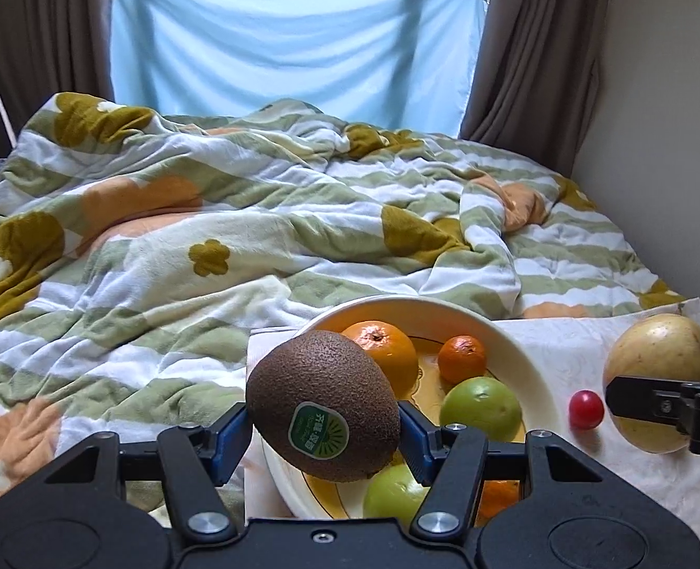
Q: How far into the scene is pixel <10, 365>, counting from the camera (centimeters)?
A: 39.8 cm
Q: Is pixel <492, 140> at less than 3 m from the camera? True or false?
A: true
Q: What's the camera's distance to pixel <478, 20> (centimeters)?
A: 113.0 cm
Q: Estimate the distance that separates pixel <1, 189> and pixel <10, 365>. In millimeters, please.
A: 427 mm
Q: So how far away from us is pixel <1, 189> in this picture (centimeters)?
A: 55.2 cm
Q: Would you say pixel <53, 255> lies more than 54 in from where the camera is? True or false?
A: false
